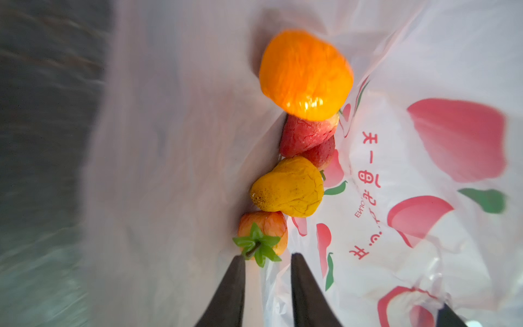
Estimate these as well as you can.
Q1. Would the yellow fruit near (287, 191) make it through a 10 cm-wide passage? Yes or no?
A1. Yes.

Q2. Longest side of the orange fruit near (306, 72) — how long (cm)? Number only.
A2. 5.6

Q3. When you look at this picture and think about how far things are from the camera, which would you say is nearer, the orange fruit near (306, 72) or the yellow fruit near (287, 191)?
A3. orange fruit

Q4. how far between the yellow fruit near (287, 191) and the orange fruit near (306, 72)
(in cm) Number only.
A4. 11.6

